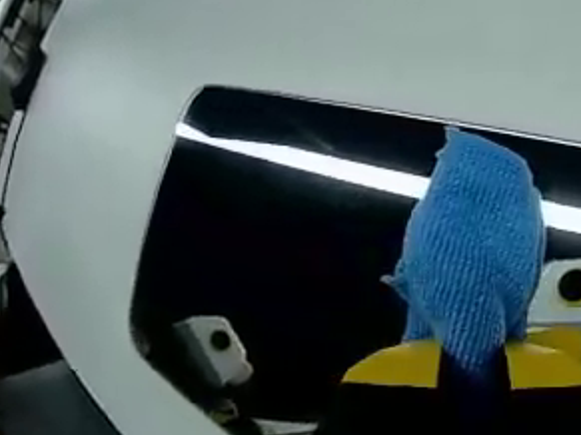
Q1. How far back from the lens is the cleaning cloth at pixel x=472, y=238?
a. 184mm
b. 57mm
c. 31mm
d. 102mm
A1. d

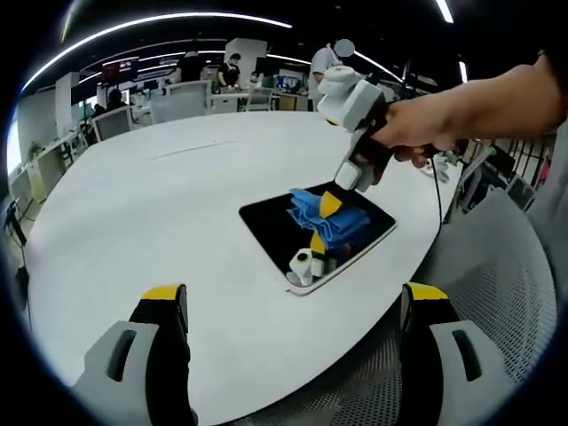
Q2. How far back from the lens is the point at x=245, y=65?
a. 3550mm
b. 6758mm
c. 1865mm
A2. a

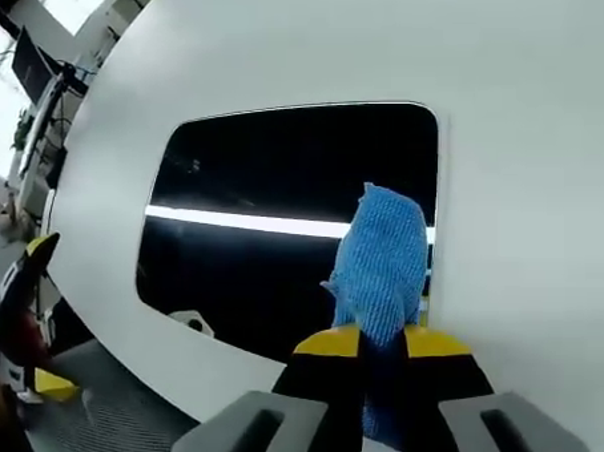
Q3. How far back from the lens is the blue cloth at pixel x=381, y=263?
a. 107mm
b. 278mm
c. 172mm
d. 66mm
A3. a

